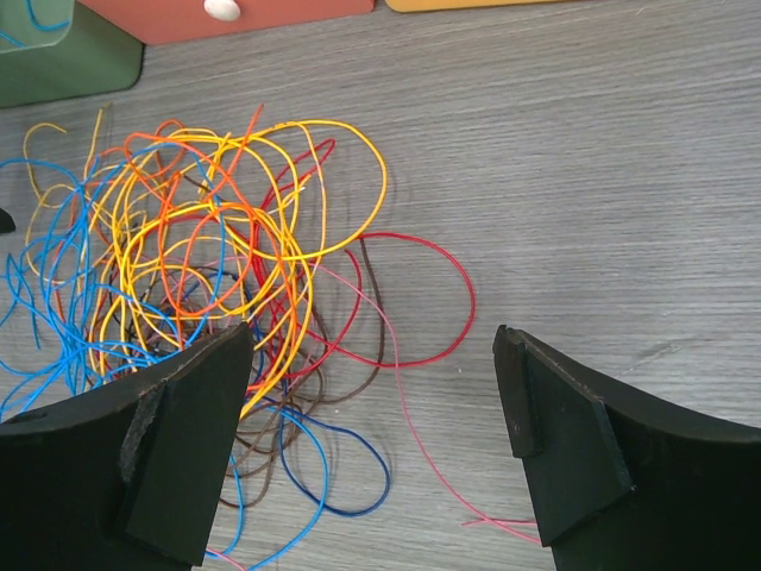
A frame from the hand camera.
> If the hand keeps moving straight where it points, how far until the fingertips are level with the green tray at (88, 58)? I need it in inches. Say it as you would aloud.
Nine inches.
> How big is the sideways gap from the hand to the green tray, and which way? I need it in inches. Say it as you would aloud.
Eight inches left.
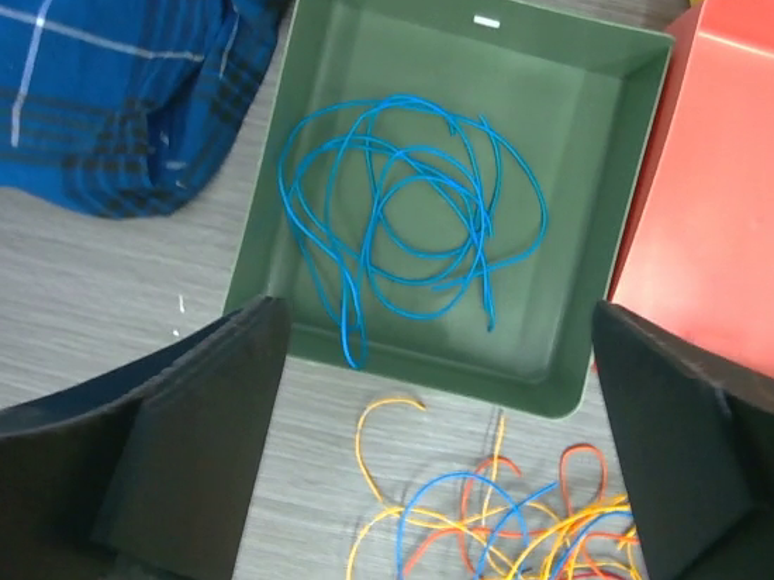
> If the hand keeps moving straight where it points, how far until the fingertips are level with the red tray at (762, 254)? I need it in inches. Say it as you would aloud.
Five inches.
> How big is the sideways gap from the hand to the blue plaid cloth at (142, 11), and which way? I need it in inches. Say it as you would aloud.
Six inches left.
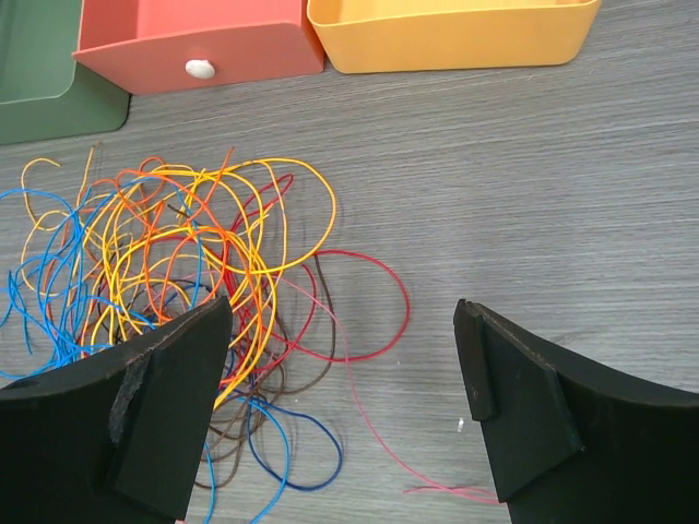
> If the hand keeps moving straight where it points, how far until the fingertips are level with the yellow bin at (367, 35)? I need it in inches. Say it as you would aloud.
Eight inches.
> How big is the sideways gap from the hand to the green tray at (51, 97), and which way? I need it in inches. Say it as you would aloud.
Nine inches left.
